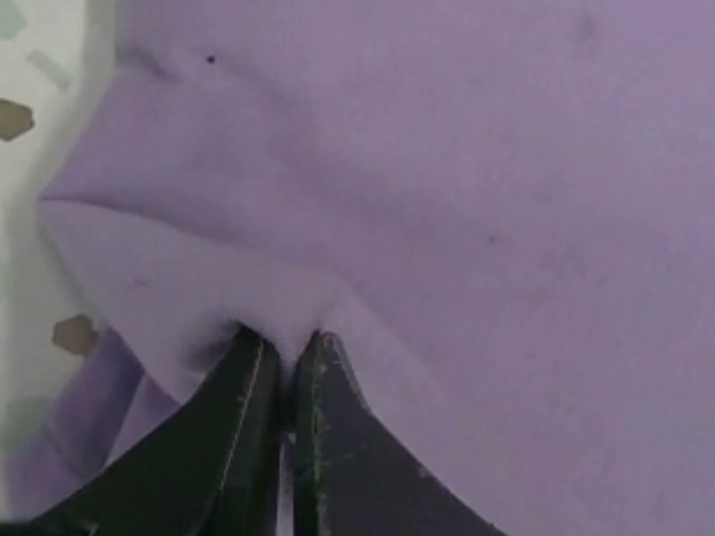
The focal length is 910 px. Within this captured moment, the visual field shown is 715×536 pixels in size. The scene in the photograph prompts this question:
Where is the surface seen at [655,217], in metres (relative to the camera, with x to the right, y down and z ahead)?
(0.073, -0.012, 0.222)

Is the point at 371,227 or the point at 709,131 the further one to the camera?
the point at 709,131

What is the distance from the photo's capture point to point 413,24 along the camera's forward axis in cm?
19.8

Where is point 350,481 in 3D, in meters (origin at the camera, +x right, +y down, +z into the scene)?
(-0.001, 0.020, 0.087)

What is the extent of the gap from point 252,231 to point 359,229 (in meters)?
0.023

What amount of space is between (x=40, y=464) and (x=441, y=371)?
8.7 cm

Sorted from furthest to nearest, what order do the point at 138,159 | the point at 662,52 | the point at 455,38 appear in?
the point at 662,52 → the point at 455,38 → the point at 138,159

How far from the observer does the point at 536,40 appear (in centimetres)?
21.2

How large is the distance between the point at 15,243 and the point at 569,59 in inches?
5.23

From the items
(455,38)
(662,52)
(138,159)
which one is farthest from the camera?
(662,52)

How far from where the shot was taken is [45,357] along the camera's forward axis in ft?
0.628

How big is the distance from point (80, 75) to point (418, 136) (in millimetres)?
74

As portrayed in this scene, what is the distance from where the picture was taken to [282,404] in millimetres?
116

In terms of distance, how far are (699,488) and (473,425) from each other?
2.69 inches

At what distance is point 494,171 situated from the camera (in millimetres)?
207

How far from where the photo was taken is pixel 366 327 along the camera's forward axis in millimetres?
191

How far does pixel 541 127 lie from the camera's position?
21.2cm

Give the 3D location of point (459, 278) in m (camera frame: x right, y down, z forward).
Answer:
(0.023, 0.002, 0.204)

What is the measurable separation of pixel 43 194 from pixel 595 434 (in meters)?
0.137

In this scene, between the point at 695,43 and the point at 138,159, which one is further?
the point at 695,43

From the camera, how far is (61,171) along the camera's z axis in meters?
0.183

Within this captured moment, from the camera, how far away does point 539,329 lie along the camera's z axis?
0.212 metres

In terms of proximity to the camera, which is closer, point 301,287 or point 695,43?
point 301,287
